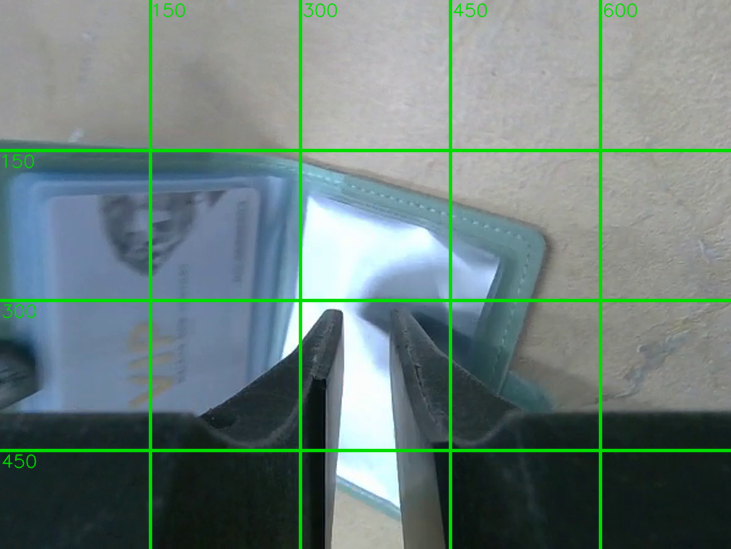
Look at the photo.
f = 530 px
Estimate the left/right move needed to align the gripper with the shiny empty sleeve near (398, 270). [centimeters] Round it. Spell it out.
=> right: one centimetre
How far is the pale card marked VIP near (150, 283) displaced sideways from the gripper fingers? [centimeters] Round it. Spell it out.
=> left: six centimetres
